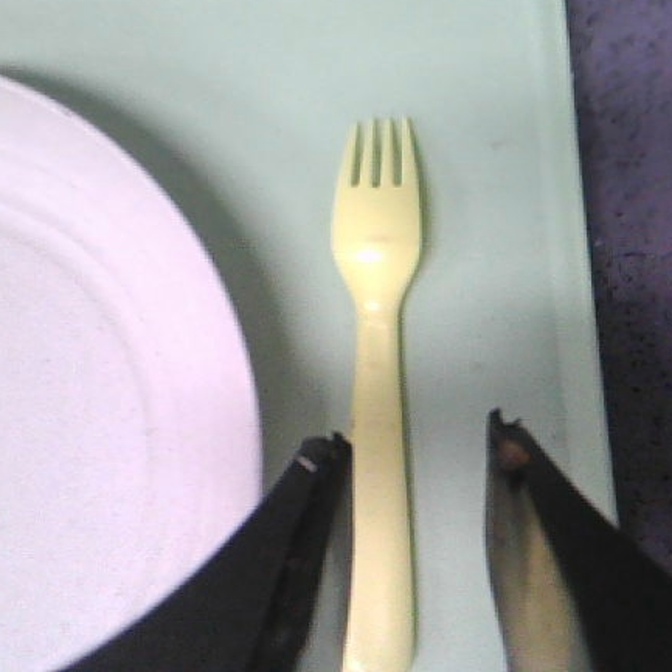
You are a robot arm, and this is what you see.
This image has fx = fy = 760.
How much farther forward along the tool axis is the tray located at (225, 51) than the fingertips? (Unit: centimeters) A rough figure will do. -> 14 cm
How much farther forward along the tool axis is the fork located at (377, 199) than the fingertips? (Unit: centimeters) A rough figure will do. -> 11 cm
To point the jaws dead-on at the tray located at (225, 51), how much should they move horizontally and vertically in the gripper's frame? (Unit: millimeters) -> 57 mm left, 54 mm up
